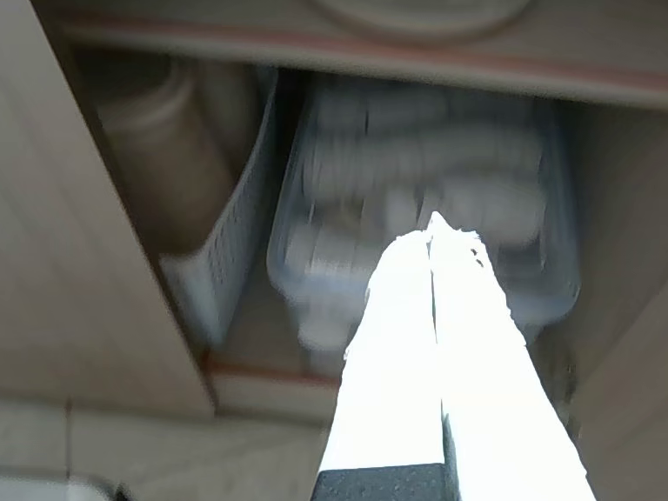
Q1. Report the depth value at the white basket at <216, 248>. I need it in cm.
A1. 60.9 centimetres

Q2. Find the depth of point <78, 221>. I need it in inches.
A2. 16.6 inches

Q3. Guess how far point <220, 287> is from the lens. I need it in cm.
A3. 65.8 centimetres

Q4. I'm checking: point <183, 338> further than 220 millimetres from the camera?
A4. yes

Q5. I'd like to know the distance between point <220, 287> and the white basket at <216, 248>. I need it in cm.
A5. 6.7 centimetres

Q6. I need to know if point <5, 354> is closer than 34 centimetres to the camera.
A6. no

